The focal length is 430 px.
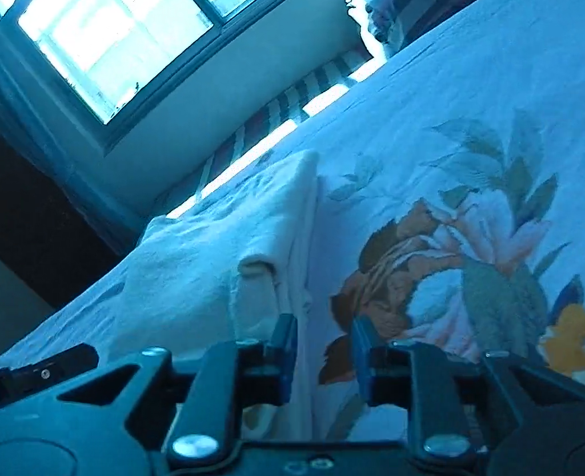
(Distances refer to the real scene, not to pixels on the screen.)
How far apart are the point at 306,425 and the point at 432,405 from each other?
4.36 inches

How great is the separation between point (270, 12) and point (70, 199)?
134.5cm

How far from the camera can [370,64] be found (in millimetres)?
1468

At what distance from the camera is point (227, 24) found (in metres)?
1.766

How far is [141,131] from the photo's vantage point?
1994 millimetres

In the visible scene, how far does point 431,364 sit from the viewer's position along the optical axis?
0.087m

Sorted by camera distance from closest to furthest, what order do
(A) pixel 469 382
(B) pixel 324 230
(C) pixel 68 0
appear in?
(A) pixel 469 382, (B) pixel 324 230, (C) pixel 68 0

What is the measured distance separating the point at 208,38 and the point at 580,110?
1.907 meters

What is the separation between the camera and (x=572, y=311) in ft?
0.428

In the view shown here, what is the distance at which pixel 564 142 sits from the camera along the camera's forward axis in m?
0.193

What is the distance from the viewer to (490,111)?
0.848 ft

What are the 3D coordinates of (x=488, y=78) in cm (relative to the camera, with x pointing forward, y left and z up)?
(28.8, -14.9, 12.3)

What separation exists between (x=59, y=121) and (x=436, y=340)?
226.6 centimetres

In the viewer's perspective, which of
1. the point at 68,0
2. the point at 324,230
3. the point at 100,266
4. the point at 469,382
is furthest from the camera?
the point at 100,266

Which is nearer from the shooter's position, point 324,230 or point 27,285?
point 324,230

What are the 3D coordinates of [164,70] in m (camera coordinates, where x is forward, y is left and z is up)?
(1.887, 0.627, 0.794)

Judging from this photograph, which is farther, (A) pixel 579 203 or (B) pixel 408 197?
(B) pixel 408 197

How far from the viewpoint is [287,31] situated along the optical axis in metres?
1.763

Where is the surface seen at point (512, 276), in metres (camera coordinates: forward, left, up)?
(0.162, -0.091, -0.016)

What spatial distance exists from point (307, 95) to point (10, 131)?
4.948 feet

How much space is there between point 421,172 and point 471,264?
9.9 centimetres

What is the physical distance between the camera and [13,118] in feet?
5.771

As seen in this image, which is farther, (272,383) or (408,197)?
(408,197)
